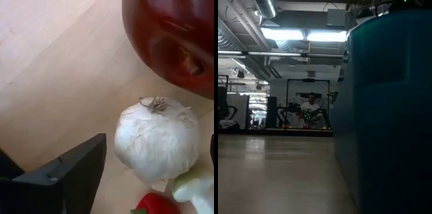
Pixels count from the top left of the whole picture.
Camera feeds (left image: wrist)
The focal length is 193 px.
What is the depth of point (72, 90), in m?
0.126
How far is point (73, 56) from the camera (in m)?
0.119
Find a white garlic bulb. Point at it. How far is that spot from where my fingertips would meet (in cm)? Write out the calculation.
Where the fingertips would meet: at (152, 143), depth ≈ 11.0 cm
White garlic bulb: at (157, 140), depth ≈ 8.8 cm
Forward = object depth − fingertip depth = 8.8 − 11.0 = -2.2 cm
Right of the fingertips ≈ 0.0 cm
Down from the fingertips ≈ -0.5 cm
Total distance = √(forward² + right² + down²) = √((-2.2)² + 0.0² + (-0.5)²) = 2.3 cm
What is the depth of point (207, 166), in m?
0.139
